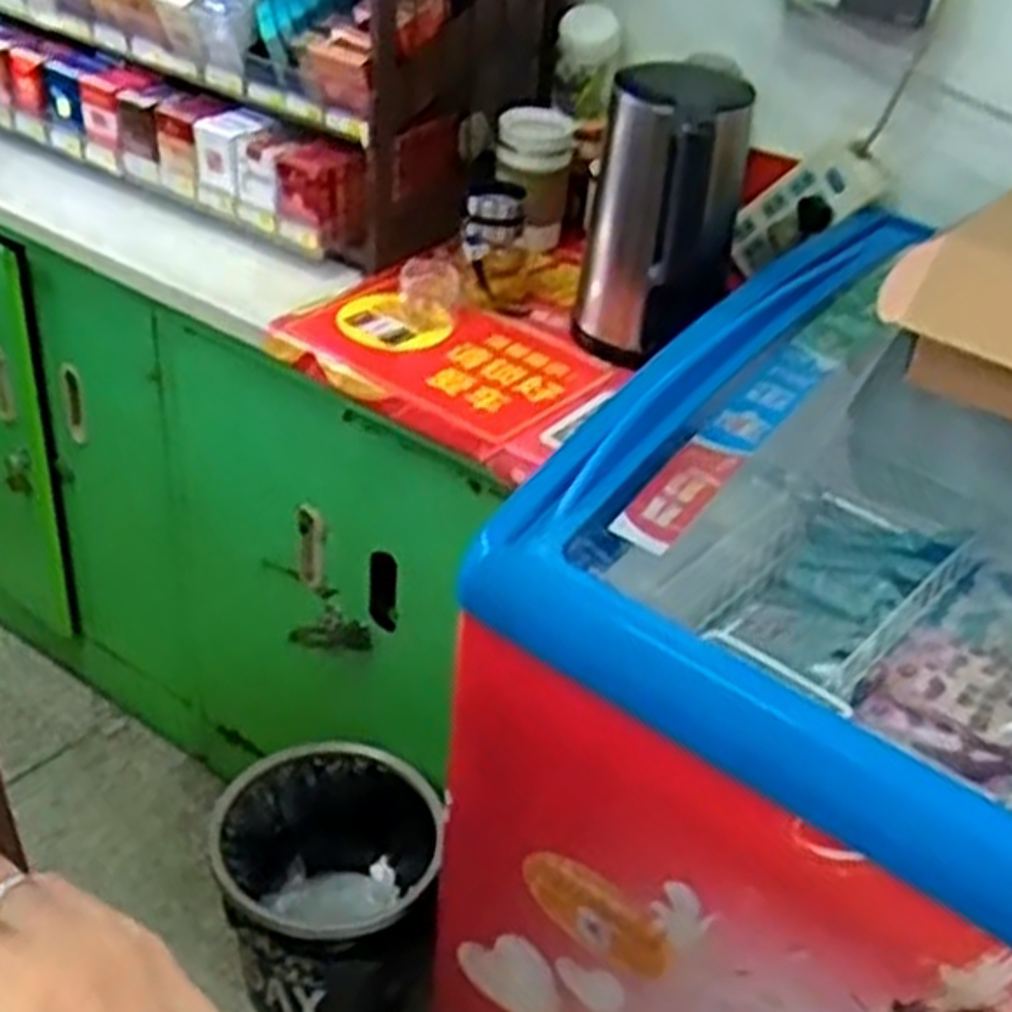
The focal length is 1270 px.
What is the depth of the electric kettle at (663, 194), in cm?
118.6
